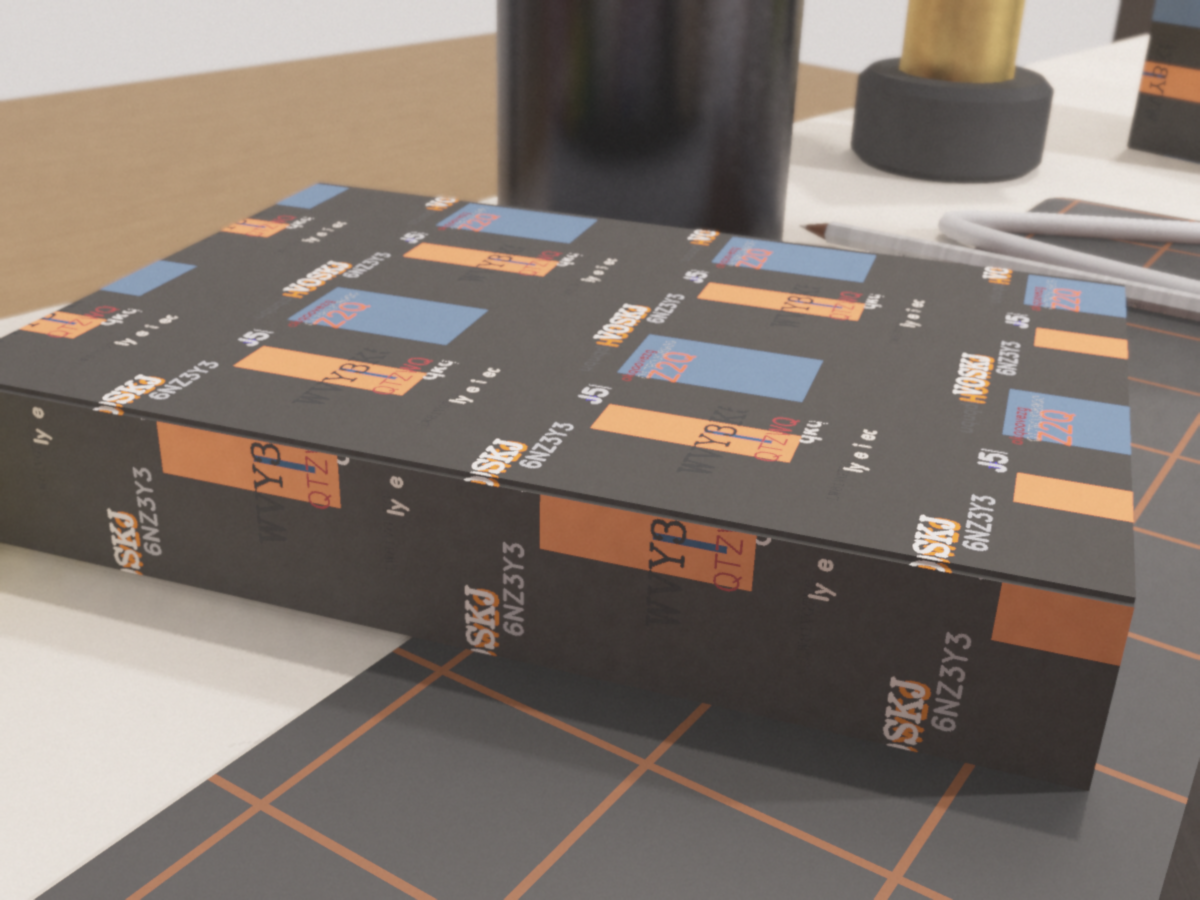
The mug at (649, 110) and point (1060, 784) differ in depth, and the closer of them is point (1060, 784).
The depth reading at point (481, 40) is 579 centimetres.
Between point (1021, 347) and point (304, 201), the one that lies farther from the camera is point (304, 201).
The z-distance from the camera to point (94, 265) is 303 centimetres.
